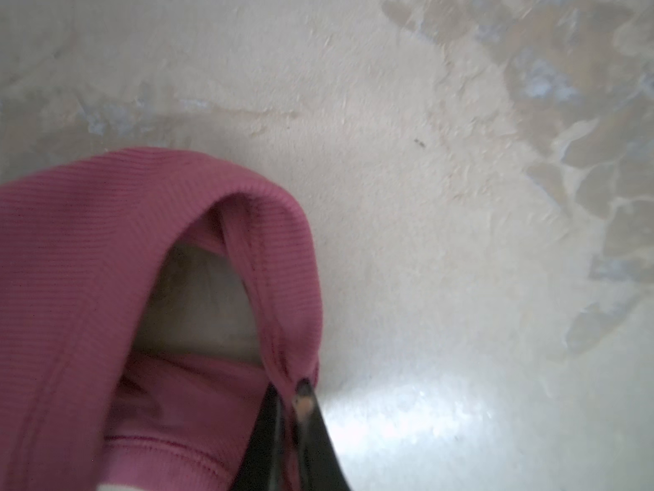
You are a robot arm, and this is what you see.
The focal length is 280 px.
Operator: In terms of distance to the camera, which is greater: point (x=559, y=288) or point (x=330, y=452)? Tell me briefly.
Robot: Point (x=559, y=288) is the farther one.
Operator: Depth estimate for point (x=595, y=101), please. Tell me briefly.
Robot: Close to 121 mm.
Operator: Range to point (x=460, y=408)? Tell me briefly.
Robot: 120 mm.
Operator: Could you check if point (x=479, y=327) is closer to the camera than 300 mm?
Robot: Yes.
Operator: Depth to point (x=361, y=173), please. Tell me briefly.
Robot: Somewhere near 110 mm.
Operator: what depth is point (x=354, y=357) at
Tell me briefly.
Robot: It's roughly 113 mm from the lens.
